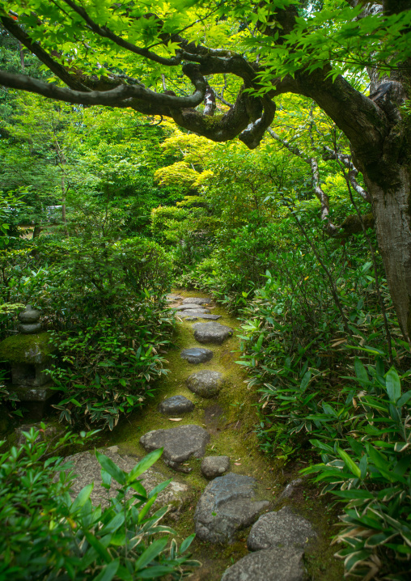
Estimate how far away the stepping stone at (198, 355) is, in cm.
389.5
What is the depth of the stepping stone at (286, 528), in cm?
170.8
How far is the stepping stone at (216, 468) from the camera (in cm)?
244.1
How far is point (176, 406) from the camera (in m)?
3.170
